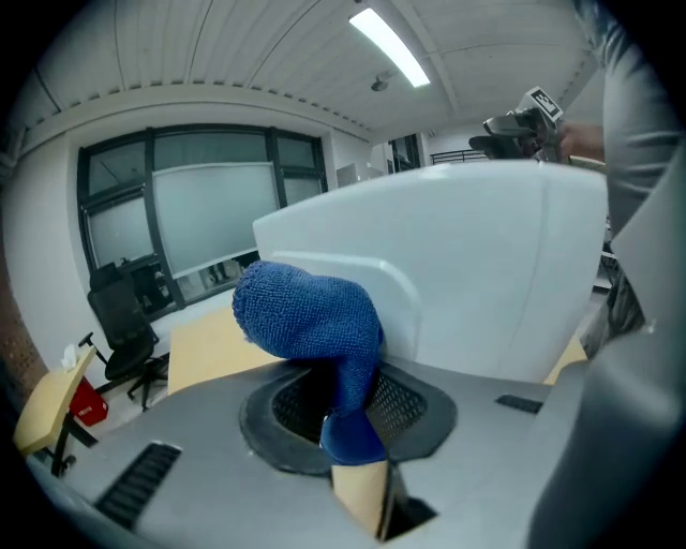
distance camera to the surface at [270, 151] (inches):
79.7
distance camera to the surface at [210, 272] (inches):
69.1
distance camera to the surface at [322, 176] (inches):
107.3
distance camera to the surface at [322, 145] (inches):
99.0
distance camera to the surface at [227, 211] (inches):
70.3
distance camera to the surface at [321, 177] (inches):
107.4
